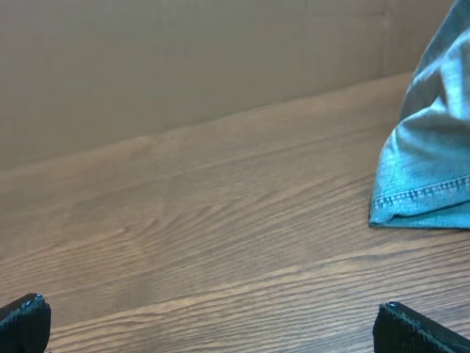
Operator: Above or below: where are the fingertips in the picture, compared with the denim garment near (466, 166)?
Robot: Below
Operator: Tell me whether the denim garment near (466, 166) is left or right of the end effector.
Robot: Right
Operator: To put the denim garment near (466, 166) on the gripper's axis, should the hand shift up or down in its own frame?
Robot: Down
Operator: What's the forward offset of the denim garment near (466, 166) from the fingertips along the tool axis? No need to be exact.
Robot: Around 21 cm
